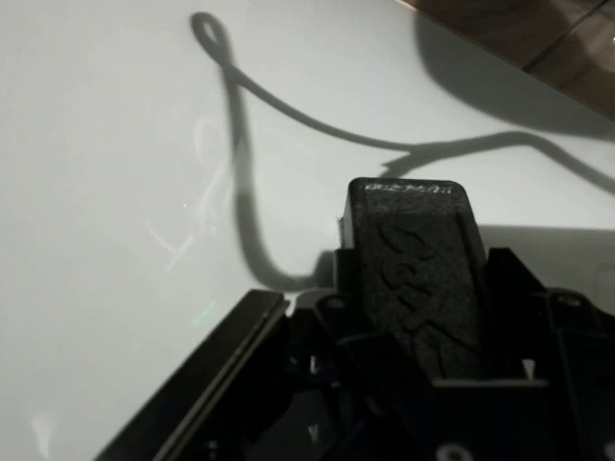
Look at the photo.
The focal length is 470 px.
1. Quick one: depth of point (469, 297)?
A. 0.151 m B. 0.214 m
A
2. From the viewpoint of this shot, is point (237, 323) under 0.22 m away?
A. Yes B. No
A
